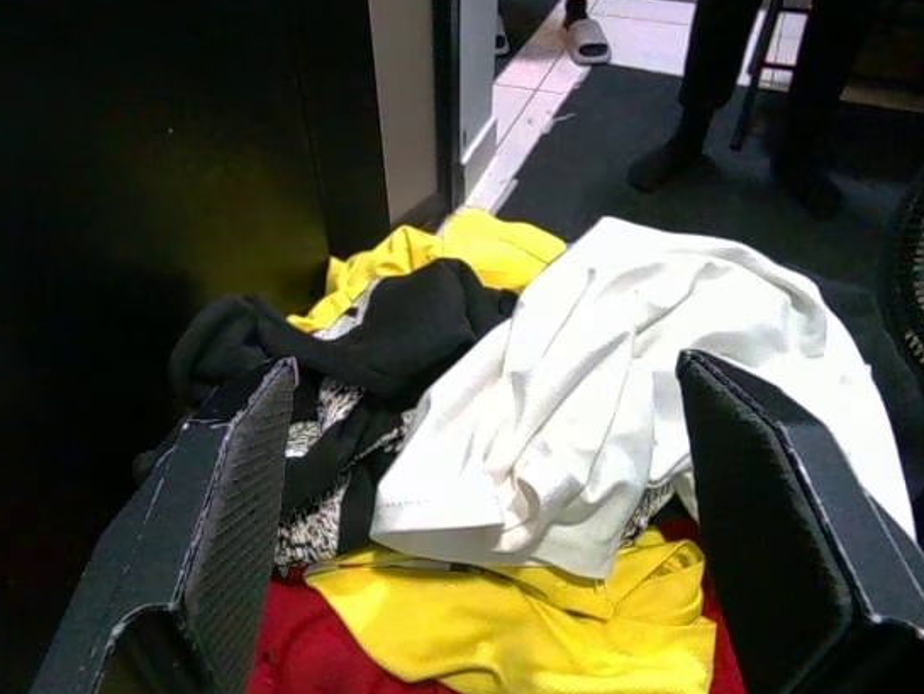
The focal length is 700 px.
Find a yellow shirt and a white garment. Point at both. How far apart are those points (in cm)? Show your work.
Yellow shirt: pixel (589, 667), depth: about 29.0 cm
White garment: pixel (536, 448), depth: about 26.6 cm
Gap across the image: about 9.7 cm
Depth gap = 29.0 - 26.6 = 2.4 cm
Total distance = sqrt(gap across the image^2 + depth gap^2) = sqrt(9.7^2 + 2.4^2) = 10.0 cm
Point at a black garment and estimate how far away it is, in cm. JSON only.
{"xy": [426, 316], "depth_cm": 30.0}
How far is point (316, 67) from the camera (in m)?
0.410
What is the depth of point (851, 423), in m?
0.288
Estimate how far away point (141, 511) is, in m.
0.076
